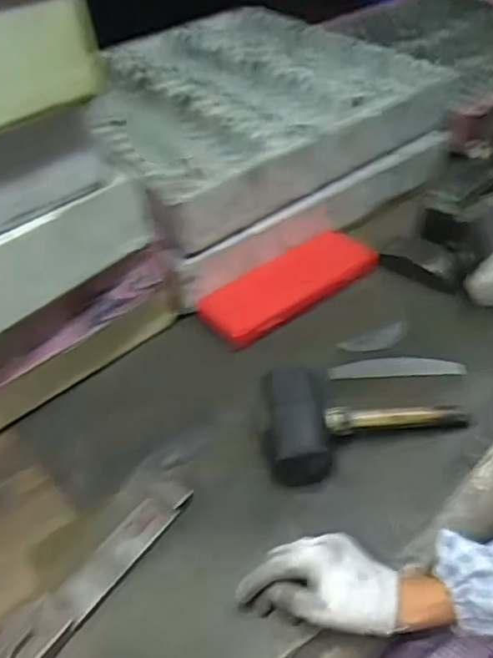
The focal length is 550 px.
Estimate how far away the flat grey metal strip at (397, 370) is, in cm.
67.5
